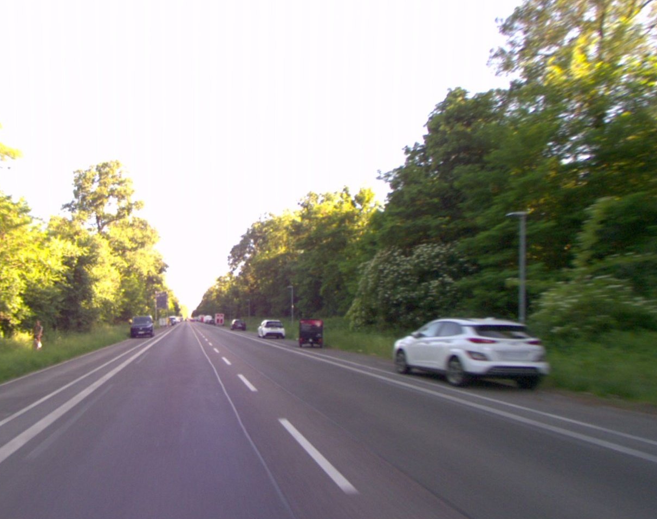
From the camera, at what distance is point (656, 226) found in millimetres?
25289

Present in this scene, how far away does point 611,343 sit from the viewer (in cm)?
1781

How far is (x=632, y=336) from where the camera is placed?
17.8 metres

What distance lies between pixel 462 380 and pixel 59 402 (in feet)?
28.6

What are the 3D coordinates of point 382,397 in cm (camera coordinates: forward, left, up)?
(1059, -102, -285)

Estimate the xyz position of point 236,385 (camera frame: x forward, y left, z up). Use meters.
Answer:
(11.56, 2.21, -3.02)

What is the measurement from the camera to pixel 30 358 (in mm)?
14850

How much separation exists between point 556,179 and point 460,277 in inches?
237

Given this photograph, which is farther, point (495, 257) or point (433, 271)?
point (433, 271)

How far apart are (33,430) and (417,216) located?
91.7 feet

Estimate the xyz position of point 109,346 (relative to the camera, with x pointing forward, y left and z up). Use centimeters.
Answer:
(2724, 1307, -513)

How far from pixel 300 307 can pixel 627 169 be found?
47077mm

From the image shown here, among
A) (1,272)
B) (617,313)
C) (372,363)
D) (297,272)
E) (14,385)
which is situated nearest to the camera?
(14,385)

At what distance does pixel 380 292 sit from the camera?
30.1 m

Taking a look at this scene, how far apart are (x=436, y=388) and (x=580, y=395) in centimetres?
268

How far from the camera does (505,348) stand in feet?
38.4

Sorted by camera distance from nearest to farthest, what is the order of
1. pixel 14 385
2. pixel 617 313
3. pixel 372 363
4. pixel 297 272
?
pixel 14 385 < pixel 372 363 < pixel 617 313 < pixel 297 272

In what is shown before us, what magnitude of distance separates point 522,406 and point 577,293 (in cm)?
1092

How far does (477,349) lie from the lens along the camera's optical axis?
11.8 meters

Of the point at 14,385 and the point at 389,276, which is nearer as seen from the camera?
the point at 14,385

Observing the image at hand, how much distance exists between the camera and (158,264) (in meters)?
68.4

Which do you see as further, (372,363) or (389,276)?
(389,276)

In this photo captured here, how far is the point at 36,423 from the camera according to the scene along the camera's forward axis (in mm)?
6976
